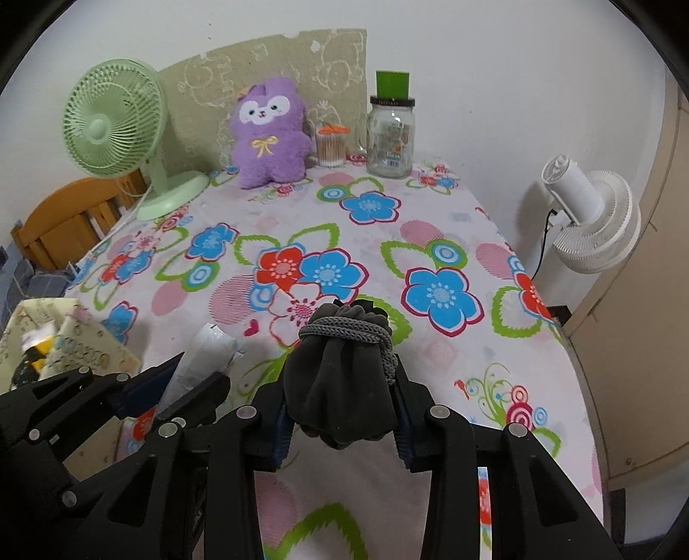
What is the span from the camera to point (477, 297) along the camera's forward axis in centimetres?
24.1

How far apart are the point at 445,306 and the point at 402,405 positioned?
170 millimetres

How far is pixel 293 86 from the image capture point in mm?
378

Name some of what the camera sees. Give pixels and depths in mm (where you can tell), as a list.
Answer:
- braided grey cord (344, 329)
- dark grey pouch (339, 387): 85 mm

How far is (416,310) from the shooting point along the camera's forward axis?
234 millimetres

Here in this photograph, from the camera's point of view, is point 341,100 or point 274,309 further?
point 341,100

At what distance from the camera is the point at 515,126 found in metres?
0.429

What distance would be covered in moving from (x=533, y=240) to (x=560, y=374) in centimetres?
69.8

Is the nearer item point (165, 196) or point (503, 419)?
point (503, 419)

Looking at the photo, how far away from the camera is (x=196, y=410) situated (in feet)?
0.337

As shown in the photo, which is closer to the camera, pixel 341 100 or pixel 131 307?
pixel 131 307

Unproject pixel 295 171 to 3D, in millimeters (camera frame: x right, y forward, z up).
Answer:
(-79, 409, 208)

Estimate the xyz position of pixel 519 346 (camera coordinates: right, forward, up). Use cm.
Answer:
(16.2, 20.1, -4.7)

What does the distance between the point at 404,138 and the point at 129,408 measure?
45.8cm

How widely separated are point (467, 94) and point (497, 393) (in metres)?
0.567

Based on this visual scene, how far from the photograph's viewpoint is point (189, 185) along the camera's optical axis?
42.7 cm

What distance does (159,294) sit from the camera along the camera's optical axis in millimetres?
261

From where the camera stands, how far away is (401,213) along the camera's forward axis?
34.2cm
